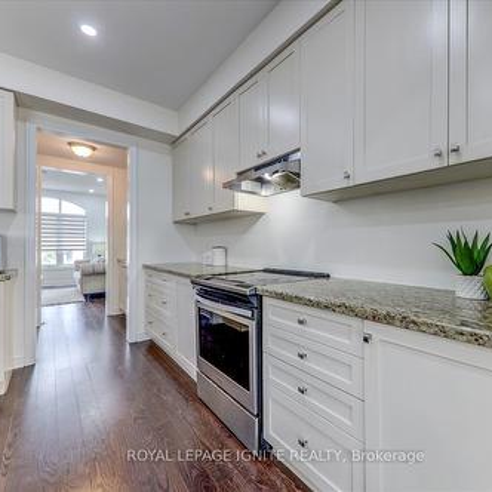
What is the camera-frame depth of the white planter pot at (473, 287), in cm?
123.8
